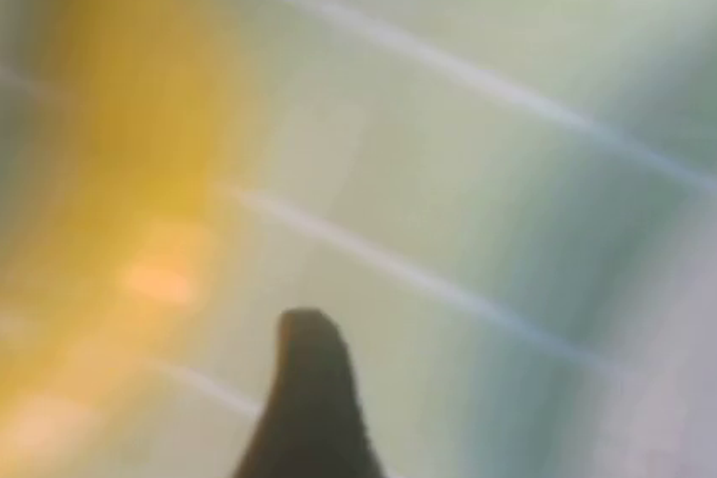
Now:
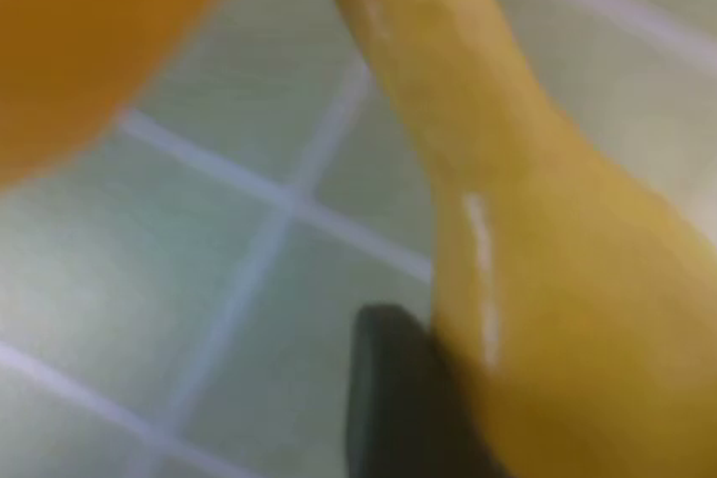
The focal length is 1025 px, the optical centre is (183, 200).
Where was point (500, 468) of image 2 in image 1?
on the gripper
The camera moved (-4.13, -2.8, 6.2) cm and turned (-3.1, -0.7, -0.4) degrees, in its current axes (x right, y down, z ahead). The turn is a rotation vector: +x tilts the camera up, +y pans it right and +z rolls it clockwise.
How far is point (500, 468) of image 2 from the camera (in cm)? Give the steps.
Match in image 1: it moves with the camera, so can't triangulate
Depth ≈ 8.2 cm
